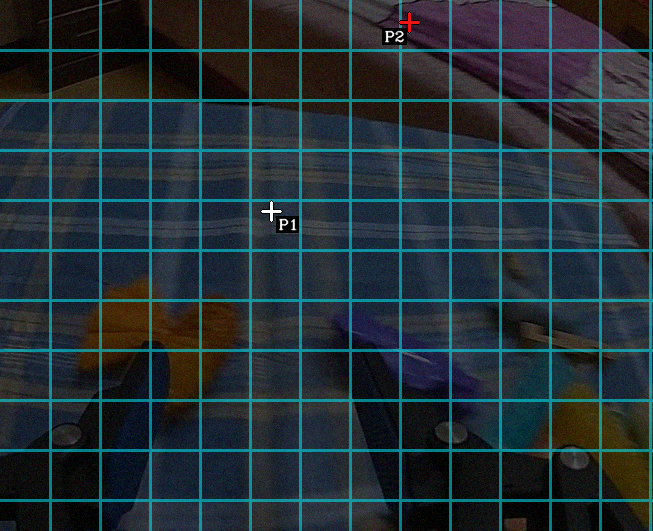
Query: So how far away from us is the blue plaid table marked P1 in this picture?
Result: 25.5 cm
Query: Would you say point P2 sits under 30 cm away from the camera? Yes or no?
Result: No
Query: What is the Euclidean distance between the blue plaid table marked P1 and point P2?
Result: 78.3 cm
